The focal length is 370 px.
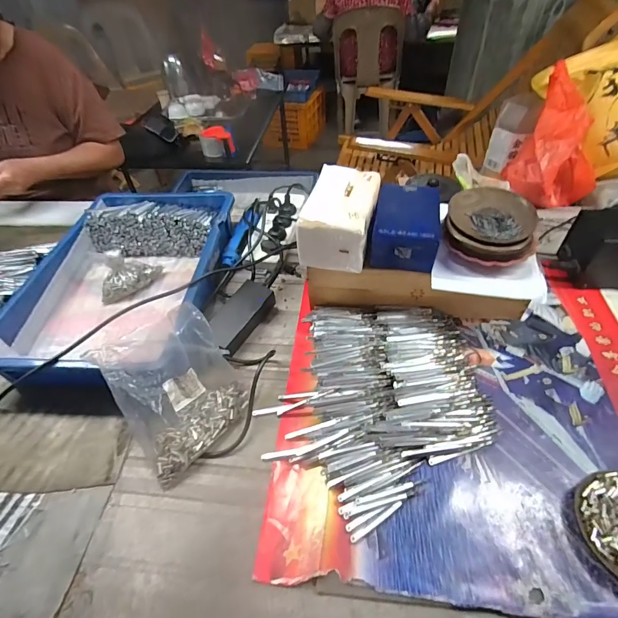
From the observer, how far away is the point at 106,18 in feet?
7.096

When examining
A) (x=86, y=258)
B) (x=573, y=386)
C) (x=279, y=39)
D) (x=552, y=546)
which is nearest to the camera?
(x=552, y=546)

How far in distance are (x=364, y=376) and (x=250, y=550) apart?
0.783ft

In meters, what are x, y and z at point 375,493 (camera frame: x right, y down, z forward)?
(0.076, 0.210, 0.424)

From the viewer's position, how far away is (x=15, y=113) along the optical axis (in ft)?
2.682

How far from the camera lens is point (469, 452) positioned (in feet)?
1.491

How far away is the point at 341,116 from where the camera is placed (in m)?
2.259

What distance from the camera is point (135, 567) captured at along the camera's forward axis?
389mm

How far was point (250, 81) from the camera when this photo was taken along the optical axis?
1.652m

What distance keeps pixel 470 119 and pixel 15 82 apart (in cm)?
149.4

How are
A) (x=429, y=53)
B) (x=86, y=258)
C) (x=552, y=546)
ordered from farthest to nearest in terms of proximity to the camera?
(x=429, y=53), (x=86, y=258), (x=552, y=546)

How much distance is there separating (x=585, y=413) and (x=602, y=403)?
31mm

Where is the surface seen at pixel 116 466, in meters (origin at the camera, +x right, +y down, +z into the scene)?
(-0.239, 0.195, 0.461)

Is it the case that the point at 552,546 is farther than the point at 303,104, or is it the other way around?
the point at 303,104

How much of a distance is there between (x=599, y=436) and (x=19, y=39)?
1.261 m

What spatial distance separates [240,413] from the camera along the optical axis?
1.628ft

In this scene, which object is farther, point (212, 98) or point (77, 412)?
point (212, 98)

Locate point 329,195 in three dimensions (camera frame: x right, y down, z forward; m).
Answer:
(0.029, -0.158, 0.520)

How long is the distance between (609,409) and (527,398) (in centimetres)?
9.8

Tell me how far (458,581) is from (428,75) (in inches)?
86.49

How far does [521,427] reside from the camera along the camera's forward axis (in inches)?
18.63

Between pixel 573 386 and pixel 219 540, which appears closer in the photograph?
pixel 219 540

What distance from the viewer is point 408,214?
54.7 cm
